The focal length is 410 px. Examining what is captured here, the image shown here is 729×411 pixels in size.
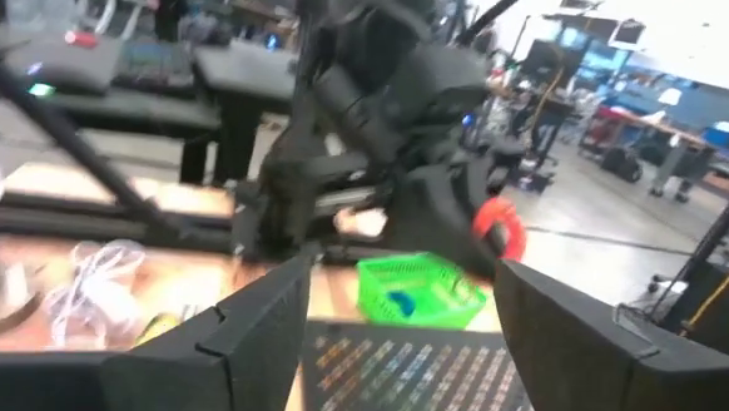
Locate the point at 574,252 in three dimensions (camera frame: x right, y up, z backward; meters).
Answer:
(1.658, -0.371, -3.156)

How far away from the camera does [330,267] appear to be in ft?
1.956

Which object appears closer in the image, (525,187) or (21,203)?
(21,203)

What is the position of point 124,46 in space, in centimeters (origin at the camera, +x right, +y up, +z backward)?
(-59.7, 39.5, -101.4)

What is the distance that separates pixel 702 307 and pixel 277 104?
2232 millimetres

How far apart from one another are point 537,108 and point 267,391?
4527 mm

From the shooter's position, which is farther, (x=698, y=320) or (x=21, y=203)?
(x=698, y=320)

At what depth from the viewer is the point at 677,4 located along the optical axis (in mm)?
4552

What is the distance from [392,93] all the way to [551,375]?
0.210 metres

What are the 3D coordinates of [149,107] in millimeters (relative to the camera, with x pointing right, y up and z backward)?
(-413, 189, -785)

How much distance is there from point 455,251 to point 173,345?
194 mm

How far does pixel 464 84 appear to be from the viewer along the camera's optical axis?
9.48 inches

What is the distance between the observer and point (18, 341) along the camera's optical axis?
363mm

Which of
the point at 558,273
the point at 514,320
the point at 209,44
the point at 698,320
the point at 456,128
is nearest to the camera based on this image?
the point at 514,320

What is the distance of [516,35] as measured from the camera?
511.9 cm

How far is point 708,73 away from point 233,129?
5811 mm

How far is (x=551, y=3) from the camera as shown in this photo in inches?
200.05

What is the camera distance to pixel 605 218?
4165 millimetres

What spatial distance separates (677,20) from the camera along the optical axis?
15.083 ft

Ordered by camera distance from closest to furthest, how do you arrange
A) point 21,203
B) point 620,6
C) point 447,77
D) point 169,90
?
point 447,77
point 21,203
point 169,90
point 620,6

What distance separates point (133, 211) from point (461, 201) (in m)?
0.413

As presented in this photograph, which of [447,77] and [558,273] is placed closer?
[447,77]

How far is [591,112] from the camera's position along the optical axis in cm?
527.7
